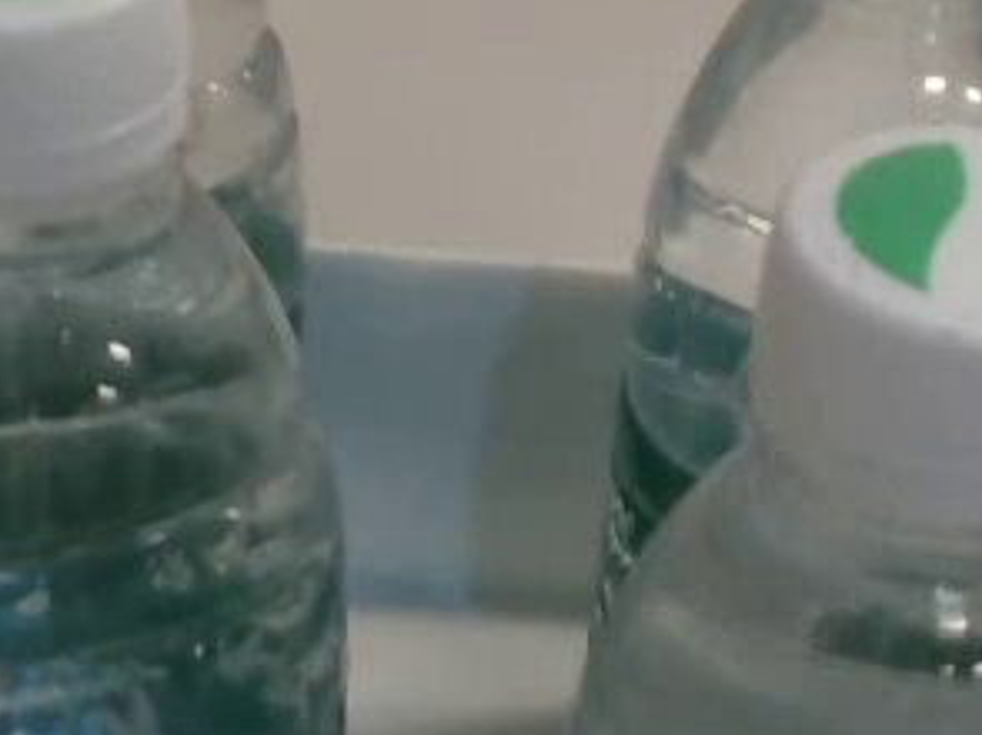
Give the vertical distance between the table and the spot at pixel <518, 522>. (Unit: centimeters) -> 2.3
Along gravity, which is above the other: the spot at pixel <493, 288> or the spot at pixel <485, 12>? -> spot at pixel <493, 288>
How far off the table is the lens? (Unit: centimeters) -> 26.9
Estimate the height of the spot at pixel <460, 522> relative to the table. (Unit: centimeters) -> 2.2
